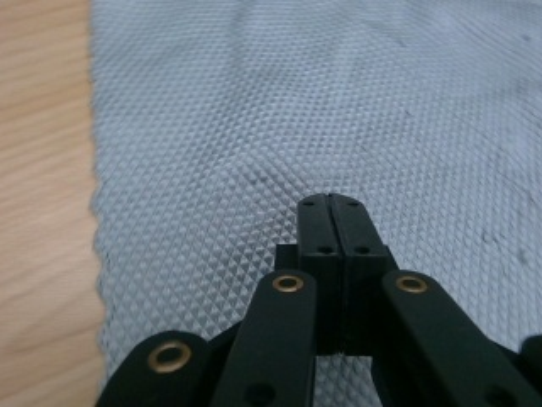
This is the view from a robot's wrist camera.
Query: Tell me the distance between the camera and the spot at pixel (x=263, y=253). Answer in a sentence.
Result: The spot at pixel (x=263, y=253) is at a depth of 4.6 inches.
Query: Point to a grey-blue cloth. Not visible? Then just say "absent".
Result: (x=356, y=102)
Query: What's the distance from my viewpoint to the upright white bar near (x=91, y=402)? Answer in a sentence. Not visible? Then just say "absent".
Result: absent
